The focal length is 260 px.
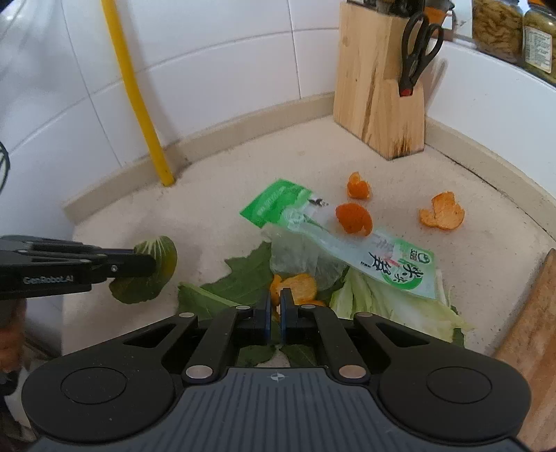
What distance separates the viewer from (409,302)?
6.44 inches

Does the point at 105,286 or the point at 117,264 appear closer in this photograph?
the point at 117,264

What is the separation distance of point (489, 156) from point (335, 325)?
0.34 metres

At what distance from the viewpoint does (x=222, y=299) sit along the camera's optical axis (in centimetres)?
20.5

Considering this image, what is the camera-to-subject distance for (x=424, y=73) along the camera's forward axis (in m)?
0.28

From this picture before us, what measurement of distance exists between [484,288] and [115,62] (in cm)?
49.8

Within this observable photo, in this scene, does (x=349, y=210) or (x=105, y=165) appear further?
(x=105, y=165)

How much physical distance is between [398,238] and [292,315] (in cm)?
16.5

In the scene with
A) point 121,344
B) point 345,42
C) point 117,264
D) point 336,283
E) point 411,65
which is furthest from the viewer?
point 345,42

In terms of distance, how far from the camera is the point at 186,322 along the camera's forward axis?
0.267 ft

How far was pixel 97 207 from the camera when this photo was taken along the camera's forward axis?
34.0 centimetres

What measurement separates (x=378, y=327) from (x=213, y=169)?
331 millimetres

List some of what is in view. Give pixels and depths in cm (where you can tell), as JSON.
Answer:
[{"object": "green-and-clear plastic packet", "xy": [348, 240]}, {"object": "yellow pipe", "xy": [136, 94], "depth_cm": 27.3}, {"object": "large green leaf", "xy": [243, 275], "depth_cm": 22.4}, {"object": "wooden board", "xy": [535, 330]}, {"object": "wooden knife block", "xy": [379, 87], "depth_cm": 26.8}]

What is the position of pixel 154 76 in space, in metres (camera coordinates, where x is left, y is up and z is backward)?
(0.173, 0.222, -0.283)

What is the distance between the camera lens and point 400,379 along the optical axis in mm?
50

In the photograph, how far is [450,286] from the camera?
185 mm

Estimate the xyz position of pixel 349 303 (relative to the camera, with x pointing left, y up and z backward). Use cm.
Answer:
(-5.3, -5.1, -18.4)

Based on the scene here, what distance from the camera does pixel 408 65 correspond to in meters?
0.23
